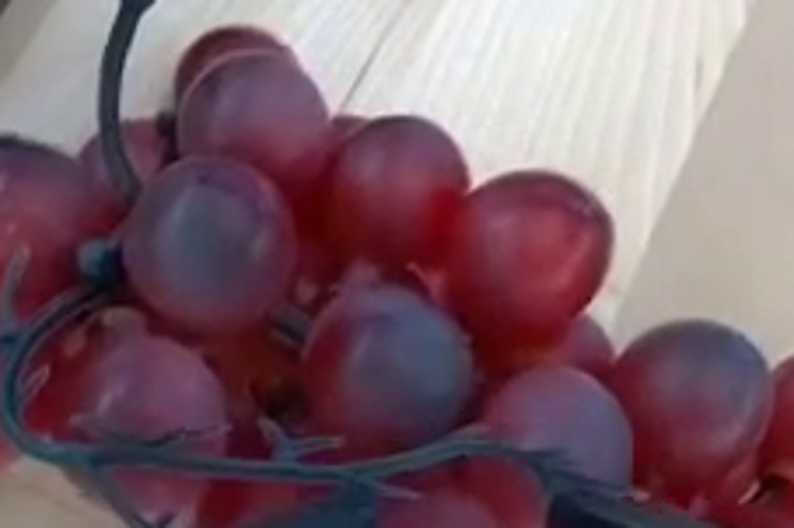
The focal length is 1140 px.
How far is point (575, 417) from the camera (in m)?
0.13
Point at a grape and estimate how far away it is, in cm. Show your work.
Pixel: (208, 236)
Endpoints: (209, 159), (209, 333)
Size in pixels = 333 - 159 = 174 px
True size ≈ 1.9 cm
Distance from the camera = focal length * true size / size in pixels = 1140 * 1.9 / 174 = 12.4 cm
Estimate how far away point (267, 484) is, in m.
0.12
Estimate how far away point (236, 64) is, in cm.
14.0
